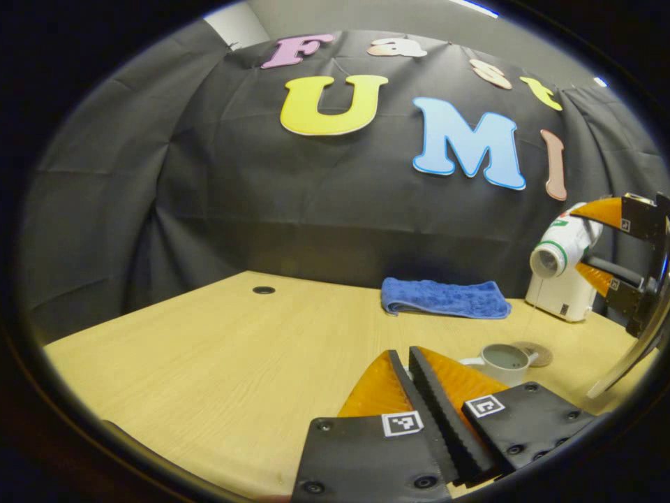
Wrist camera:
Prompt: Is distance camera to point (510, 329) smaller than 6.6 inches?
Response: No

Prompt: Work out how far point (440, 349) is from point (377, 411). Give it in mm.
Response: 301 millimetres

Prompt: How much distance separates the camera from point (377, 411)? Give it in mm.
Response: 66 millimetres

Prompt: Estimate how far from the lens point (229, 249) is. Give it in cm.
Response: 71.2 centimetres

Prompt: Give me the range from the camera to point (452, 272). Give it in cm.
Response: 60.2 centimetres

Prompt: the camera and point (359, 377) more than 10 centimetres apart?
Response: Yes

